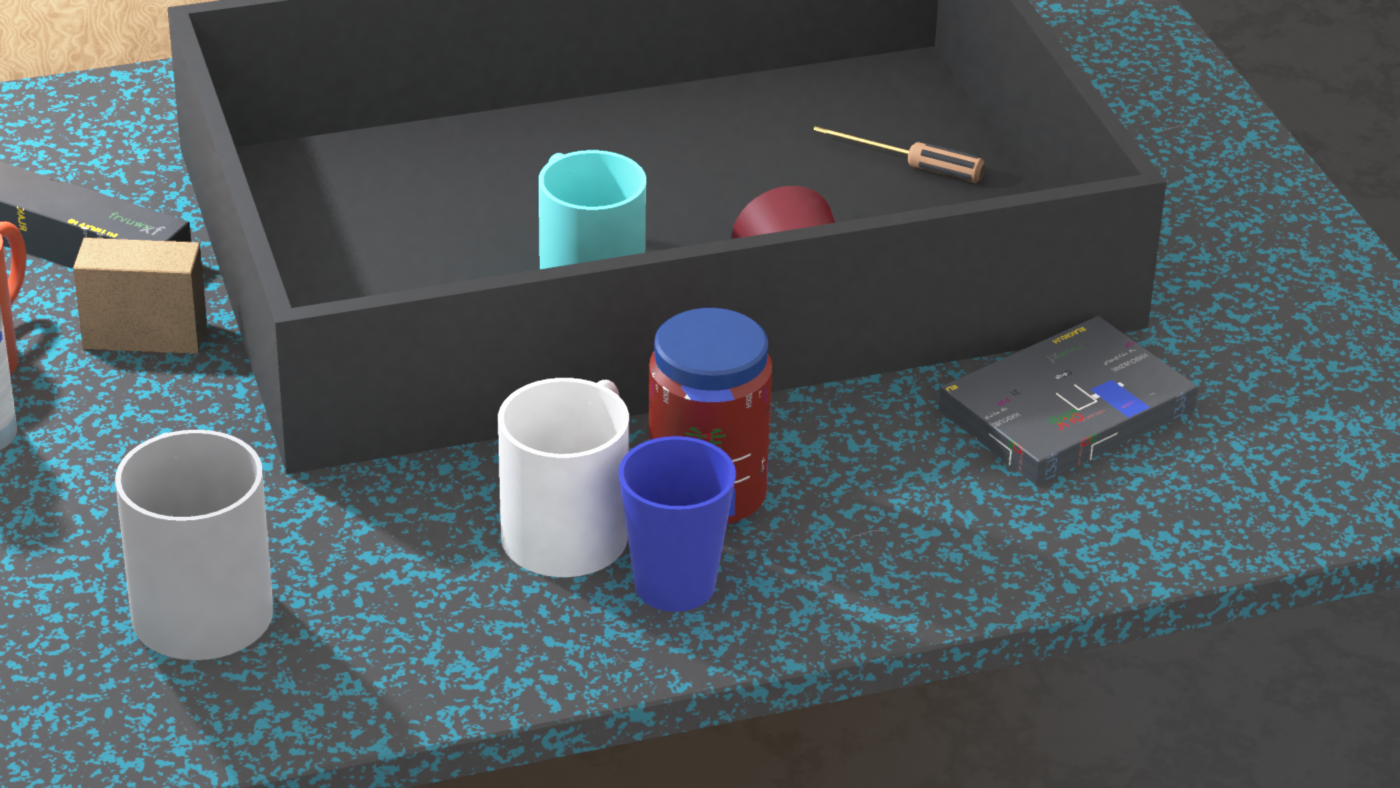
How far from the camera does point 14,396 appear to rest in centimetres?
213.2

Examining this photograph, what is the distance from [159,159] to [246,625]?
1.798 ft

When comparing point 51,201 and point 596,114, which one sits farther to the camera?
point 596,114

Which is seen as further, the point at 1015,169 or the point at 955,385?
the point at 1015,169

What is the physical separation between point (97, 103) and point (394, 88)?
9.06 inches

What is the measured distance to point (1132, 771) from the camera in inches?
117.36

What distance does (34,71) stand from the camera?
261.4 cm

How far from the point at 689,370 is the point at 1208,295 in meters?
0.47

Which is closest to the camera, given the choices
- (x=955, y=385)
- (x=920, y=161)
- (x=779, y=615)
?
(x=779, y=615)

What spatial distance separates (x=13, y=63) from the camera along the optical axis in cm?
260.4

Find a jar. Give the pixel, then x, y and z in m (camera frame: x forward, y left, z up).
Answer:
[716,393], at (1.971, -0.010, 0.000)

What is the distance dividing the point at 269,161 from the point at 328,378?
0.37m

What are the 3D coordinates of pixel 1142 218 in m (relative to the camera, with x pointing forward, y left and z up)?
(2.158, -0.296, 0.117)

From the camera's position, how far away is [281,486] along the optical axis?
2061 millimetres

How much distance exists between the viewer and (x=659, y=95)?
96.13 inches

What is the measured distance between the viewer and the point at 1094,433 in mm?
2088

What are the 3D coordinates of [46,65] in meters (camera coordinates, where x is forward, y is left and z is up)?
(2.615, 0.530, 0.266)

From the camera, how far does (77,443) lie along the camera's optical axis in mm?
2093

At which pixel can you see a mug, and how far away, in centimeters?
(590, 208), 215.2 centimeters
